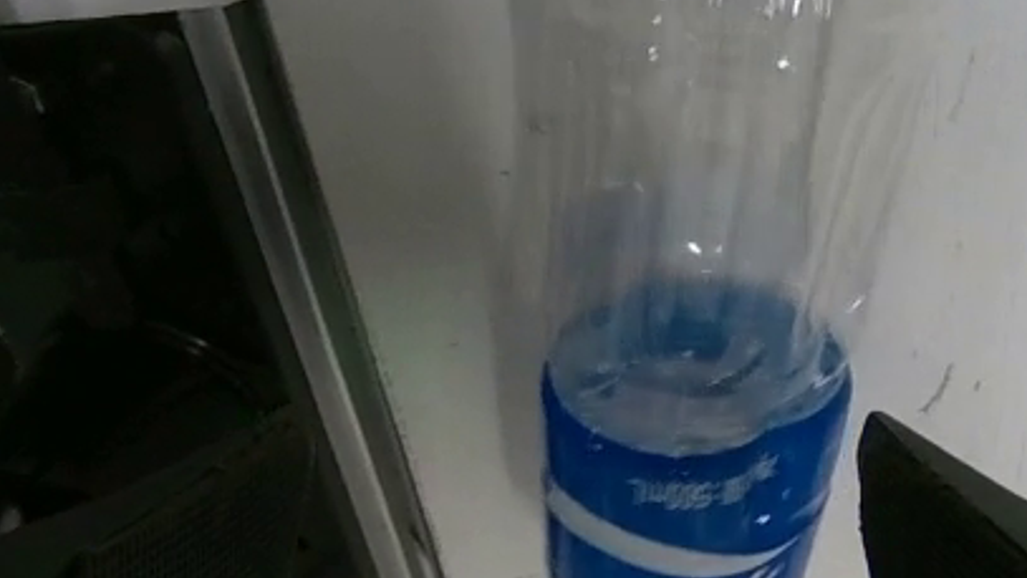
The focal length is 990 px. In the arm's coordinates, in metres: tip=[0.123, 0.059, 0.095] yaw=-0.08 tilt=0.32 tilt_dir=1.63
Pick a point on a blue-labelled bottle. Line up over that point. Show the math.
Blue-labelled bottle: pixel (740, 6)
Where the gripper would land: (614, 185)
Gap right in the image ~ 0.026 m
Gap up in the image ~ 0.041 m
Image right, in the arm's axes = (cos(yaw), sin(yaw)) = (cos(-0.08), sin(-0.08)) = (0.997, -0.080)
Image up, in the arm's axes = (-sin(yaw), cos(yaw)) = (0.080, 0.997)
Move = gap right * image right + gap up * image up = 0.026 * (0.997, -0.080) + 0.041 * (0.080, 0.997) = (0.029, 0.039) m
New position = tip + move = (0.123, 0.059) + (0.029, 0.039) = (0.152, 0.098) m
Distance to move = sqrt(0.029**2 + 0.039**2) = 0.049 m
Lined up already (within 0.02 m)? 0.049 >= 0.02, so no
